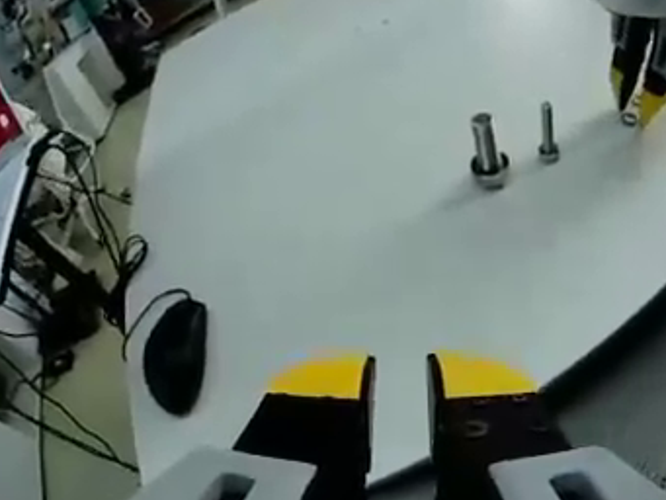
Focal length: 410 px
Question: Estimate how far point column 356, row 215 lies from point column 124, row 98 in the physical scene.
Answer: ~159.1 inches

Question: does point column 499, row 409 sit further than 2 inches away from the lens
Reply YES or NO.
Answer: YES

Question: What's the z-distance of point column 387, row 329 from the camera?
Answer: It's 12.3 inches away.

